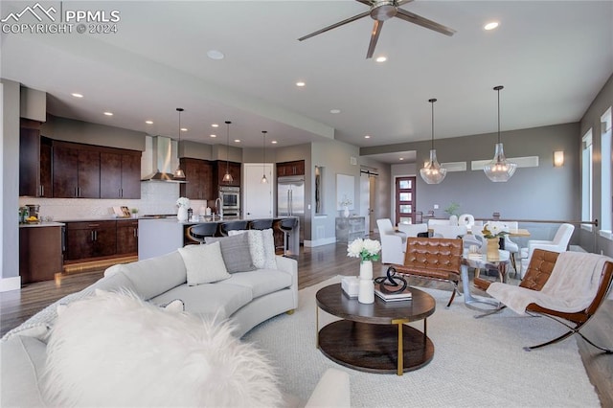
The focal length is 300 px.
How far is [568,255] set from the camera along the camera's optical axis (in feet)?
9.60

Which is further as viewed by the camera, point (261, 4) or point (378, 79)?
point (378, 79)

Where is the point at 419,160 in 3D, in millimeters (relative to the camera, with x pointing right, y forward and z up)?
(3427, 9266, 1327)

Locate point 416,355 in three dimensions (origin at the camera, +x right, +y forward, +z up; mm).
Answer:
(846, 2346, -1170)

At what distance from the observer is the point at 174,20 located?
3119 millimetres

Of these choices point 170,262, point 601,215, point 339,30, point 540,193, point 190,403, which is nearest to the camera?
point 190,403

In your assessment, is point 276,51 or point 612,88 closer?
point 276,51

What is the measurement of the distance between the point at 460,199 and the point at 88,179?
9151mm

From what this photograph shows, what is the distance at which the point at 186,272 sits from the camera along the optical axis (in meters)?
2.84

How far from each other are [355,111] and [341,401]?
5.79 meters

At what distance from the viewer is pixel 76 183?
6191 millimetres

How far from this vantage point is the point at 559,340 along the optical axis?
2488 millimetres

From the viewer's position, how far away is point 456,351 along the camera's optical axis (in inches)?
99.0

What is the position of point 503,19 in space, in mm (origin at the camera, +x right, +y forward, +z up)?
(2015, 3115, 1888)

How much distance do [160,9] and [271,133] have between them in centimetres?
421

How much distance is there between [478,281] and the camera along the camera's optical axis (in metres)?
3.21

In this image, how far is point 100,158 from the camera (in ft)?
21.3

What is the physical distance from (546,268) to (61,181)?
25.9ft

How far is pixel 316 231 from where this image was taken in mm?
8398

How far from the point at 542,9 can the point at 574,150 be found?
579 centimetres

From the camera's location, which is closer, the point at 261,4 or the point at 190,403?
the point at 190,403

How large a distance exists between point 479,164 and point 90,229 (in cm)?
935

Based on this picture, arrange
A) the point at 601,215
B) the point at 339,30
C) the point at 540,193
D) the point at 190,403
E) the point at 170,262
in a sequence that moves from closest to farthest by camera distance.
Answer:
1. the point at 190,403
2. the point at 170,262
3. the point at 339,30
4. the point at 601,215
5. the point at 540,193
